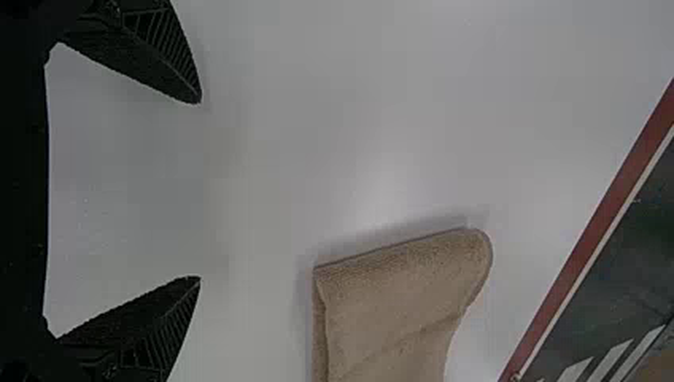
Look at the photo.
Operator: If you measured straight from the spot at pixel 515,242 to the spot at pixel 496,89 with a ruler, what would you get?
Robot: roughly 208 millimetres
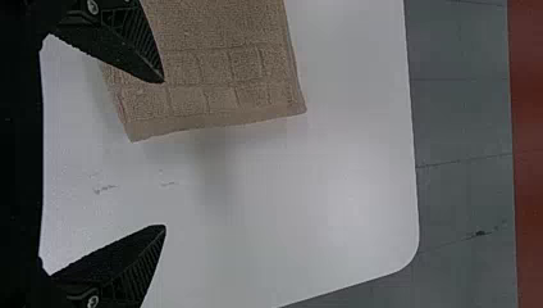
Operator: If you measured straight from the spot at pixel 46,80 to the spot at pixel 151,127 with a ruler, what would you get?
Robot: roughly 84 millimetres
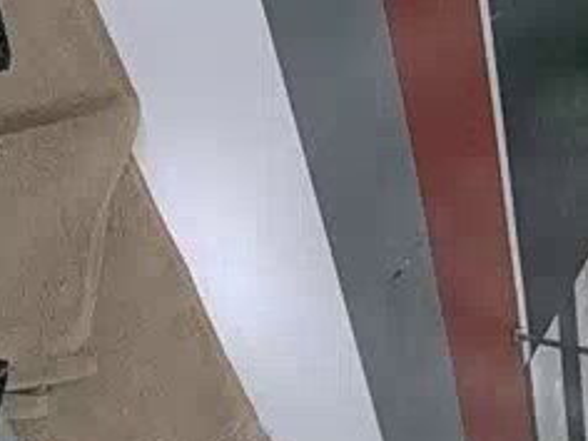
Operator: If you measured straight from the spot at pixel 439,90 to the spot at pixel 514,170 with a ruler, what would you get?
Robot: roughly 996 millimetres
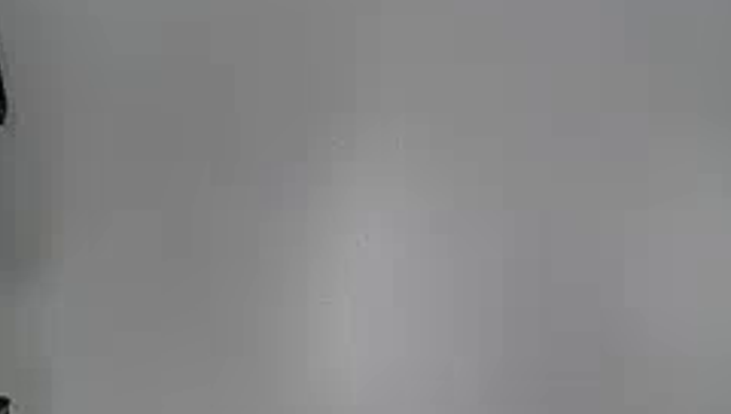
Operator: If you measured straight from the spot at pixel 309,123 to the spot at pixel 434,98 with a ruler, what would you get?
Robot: roughly 47 millimetres
